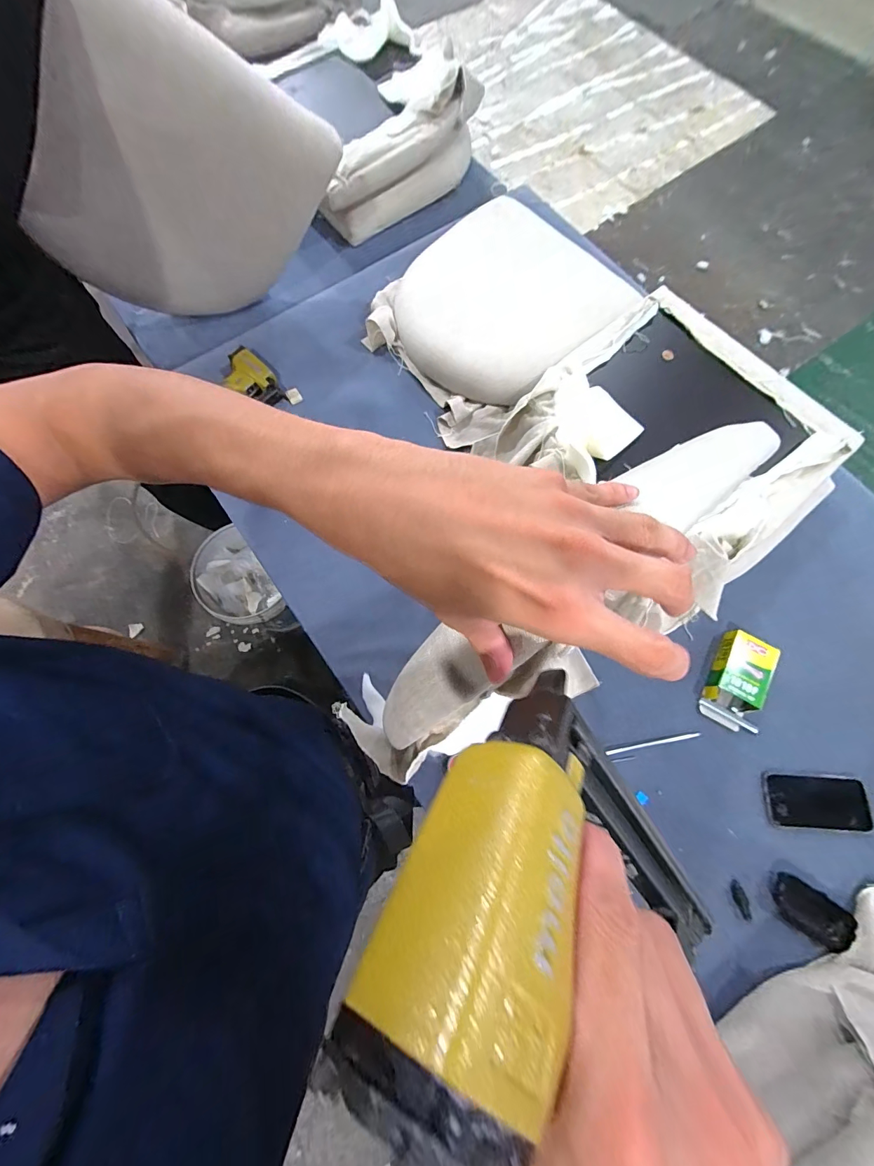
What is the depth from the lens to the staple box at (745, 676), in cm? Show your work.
Edges: (753, 635), (729, 709)
Actual span across the line of sight ≈ 13.5 cm
Span in pixels = √((753 − 729)² + (709 − 635)²) = 78 px
Focal length ≈ 400 px
Distance from the camera = focal length × actual span / span in pixels = 400 × 13.5 / 78 = 69.2 cm
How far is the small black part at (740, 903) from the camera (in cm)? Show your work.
Edges: (731, 881), (750, 921)
Actual span across the line of sight ≈ 6.7 cm
Span in pixels = √((750 − 731)² + (921 − 881)²) = 44 px
Distance from the camera = focal length × actual span / span in pixels = 400 × 6.7 / 44 = 60.9 cm
